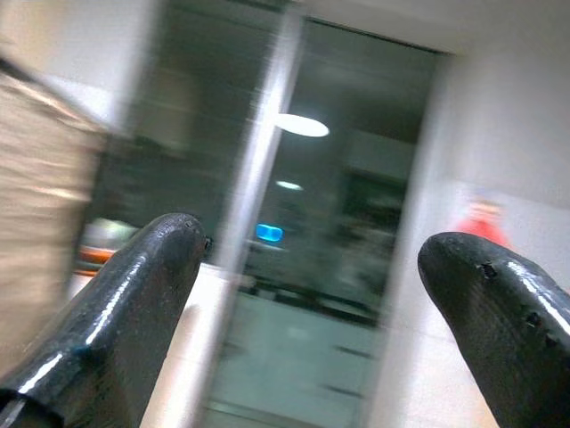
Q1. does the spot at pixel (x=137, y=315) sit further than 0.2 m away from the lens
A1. no

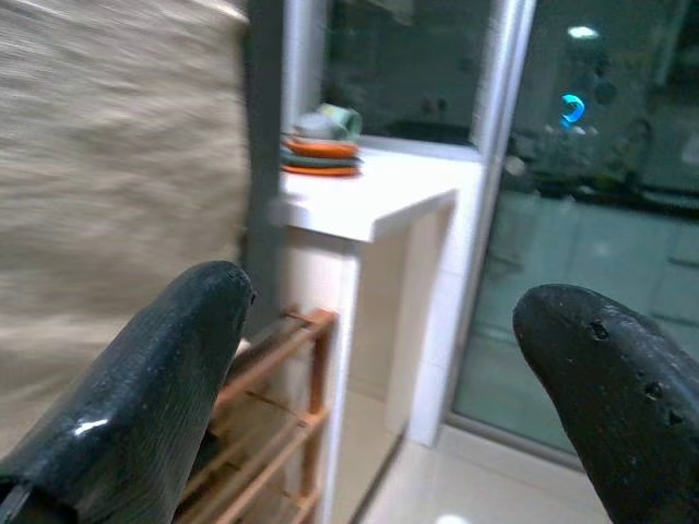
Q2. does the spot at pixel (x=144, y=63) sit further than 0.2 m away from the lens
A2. yes

